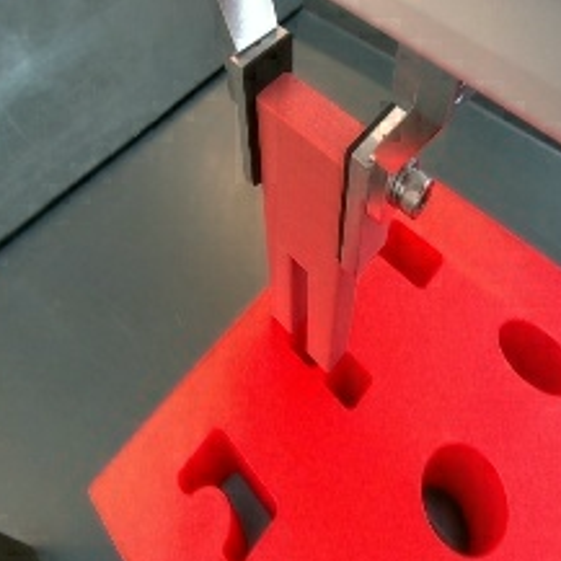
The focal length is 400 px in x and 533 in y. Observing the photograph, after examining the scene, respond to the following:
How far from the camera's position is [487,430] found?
0.587ft

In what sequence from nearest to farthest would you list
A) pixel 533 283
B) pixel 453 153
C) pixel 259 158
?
pixel 259 158 → pixel 533 283 → pixel 453 153

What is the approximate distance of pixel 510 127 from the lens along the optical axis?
1.124 feet

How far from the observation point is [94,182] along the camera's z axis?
1.125 ft

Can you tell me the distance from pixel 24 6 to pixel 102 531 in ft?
1.014

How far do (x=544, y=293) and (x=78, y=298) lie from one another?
0.294 m

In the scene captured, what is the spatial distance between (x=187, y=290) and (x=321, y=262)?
0.163 metres

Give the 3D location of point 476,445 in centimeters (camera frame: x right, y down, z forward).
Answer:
(8.8, 5.5, 17.6)

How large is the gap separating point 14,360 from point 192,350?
4.71 inches

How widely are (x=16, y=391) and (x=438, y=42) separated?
0.934 feet

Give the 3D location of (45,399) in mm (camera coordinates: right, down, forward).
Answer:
(-148, 56, 255)

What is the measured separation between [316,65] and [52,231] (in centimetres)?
26.4

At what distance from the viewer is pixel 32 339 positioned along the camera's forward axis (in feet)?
0.904

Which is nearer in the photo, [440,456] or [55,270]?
[440,456]

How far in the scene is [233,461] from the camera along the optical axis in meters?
0.211

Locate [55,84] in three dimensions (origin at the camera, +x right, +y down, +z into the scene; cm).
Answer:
(-18.6, -12.2, 33.6)

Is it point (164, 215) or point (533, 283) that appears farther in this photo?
point (164, 215)

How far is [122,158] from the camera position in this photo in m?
0.354

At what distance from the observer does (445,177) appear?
32.2 centimetres

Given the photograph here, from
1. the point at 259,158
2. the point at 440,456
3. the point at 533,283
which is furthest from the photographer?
the point at 533,283

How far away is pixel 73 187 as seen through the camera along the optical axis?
1.117 feet

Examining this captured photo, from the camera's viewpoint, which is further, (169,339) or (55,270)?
(55,270)

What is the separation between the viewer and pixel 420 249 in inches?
9.29
